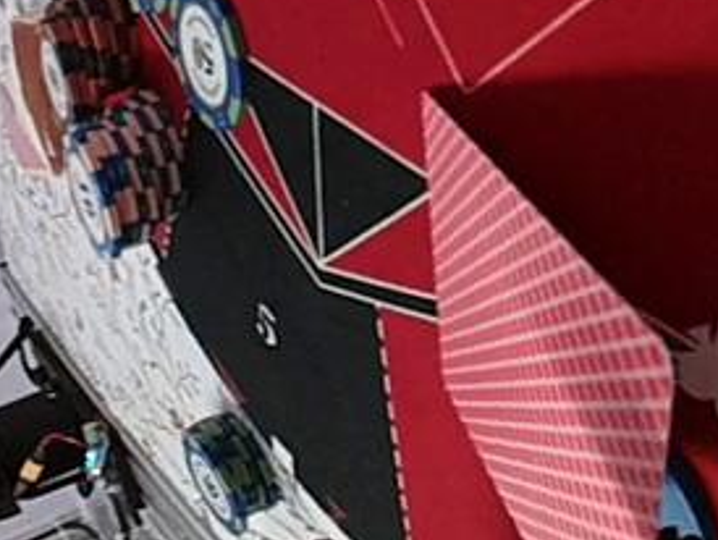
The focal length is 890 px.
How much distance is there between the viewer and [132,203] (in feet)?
0.813

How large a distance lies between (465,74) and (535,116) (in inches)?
0.63

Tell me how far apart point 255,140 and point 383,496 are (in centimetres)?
9.7

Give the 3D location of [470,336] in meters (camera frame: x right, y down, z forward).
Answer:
(0.020, 0.012, 0.161)

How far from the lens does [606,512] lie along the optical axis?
11.9 centimetres

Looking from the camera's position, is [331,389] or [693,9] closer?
[693,9]

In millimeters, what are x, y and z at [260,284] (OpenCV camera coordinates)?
(-27, 4, 247)

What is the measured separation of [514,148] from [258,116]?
0.090m

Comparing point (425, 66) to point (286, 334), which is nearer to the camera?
point (425, 66)

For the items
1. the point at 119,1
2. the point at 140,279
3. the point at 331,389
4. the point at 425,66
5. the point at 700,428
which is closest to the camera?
the point at 700,428

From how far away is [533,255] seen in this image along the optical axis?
0.418 feet

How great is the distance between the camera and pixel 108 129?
0.251 meters

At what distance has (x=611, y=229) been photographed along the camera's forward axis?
0.415 feet

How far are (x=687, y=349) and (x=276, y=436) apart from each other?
18.2cm

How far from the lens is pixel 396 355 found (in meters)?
0.196

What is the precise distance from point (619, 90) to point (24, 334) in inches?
24.50

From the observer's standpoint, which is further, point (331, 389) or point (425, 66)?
point (331, 389)

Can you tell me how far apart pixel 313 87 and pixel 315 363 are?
80mm

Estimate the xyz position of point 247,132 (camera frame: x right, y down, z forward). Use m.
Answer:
(-0.028, -0.034, 0.219)

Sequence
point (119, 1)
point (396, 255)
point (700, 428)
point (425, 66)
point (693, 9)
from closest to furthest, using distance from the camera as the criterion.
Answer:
point (693, 9)
point (700, 428)
point (425, 66)
point (396, 255)
point (119, 1)

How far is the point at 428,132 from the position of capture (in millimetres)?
155

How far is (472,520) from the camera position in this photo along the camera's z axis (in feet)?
0.644

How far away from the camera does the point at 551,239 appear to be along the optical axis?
4.74 inches
